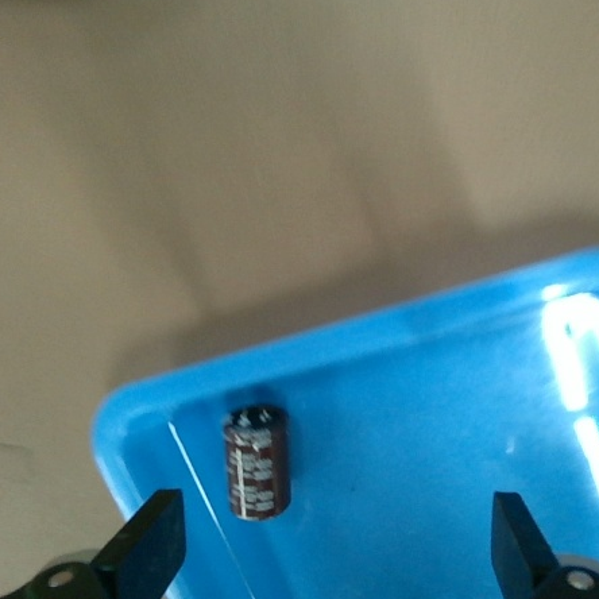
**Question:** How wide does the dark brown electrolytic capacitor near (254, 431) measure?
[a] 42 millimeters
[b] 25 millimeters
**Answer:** [b] 25 millimeters

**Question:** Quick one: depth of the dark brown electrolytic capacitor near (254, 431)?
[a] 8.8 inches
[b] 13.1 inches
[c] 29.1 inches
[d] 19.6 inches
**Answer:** [a] 8.8 inches

